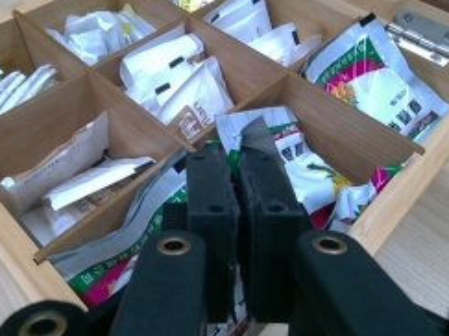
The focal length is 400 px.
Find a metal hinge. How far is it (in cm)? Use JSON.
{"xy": [420, 36], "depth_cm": 22.0}
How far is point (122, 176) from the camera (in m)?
0.181
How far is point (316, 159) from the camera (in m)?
0.190
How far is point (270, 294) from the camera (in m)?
0.079
